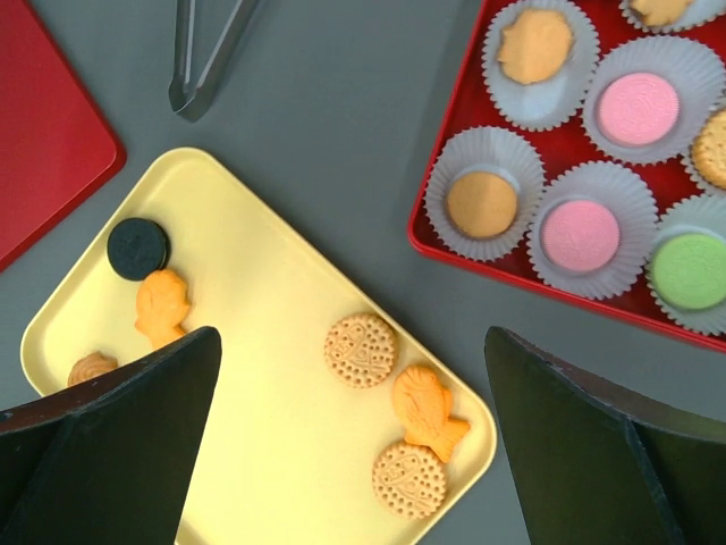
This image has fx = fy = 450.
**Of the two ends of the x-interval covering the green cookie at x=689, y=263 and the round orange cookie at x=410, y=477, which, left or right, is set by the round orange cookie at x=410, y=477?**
Left

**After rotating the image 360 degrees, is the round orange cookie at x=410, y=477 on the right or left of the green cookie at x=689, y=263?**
Left

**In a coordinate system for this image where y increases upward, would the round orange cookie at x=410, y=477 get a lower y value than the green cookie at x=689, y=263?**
Yes

